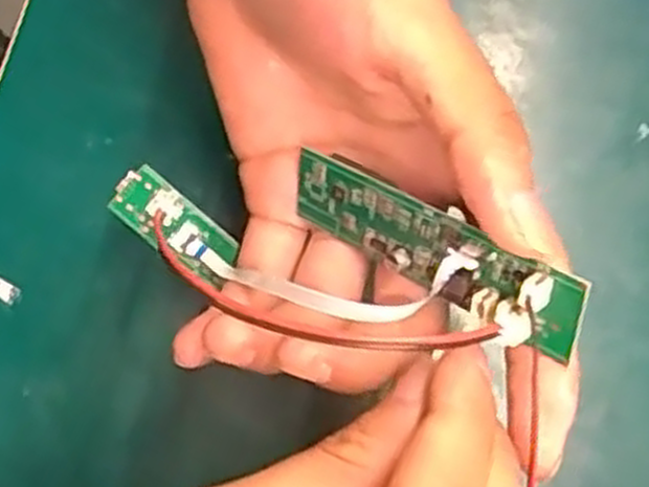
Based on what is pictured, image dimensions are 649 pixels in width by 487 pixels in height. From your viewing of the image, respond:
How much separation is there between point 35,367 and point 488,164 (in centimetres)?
16.4

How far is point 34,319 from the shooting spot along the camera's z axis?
27.2 cm

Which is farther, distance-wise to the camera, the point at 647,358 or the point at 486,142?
the point at 647,358

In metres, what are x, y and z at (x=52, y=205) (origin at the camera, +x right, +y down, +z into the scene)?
(-0.093, -0.013, 0.280)

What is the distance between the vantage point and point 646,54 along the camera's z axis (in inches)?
11.74

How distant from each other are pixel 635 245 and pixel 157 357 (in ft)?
0.52

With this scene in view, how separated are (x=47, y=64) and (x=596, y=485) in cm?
22.8

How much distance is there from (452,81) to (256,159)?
7.7 cm

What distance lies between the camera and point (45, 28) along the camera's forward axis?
0.30 m

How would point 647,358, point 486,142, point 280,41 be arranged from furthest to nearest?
point 647,358
point 280,41
point 486,142

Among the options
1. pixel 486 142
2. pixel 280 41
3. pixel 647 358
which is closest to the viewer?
pixel 486 142

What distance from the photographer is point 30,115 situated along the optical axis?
11.40 inches

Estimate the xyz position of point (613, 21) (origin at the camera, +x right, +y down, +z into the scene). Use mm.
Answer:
(102, -79, 298)

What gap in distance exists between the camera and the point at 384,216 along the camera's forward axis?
0.701 ft

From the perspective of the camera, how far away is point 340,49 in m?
0.19

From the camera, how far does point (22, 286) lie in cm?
27.4

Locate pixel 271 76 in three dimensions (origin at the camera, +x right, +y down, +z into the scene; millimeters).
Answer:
(-15, -47, 230)

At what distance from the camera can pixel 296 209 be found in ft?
0.78

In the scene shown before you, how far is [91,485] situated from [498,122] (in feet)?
0.54

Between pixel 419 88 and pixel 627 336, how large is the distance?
0.13 m

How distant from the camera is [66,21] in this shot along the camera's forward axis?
29.8 centimetres

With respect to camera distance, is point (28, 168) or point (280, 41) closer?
point (280, 41)
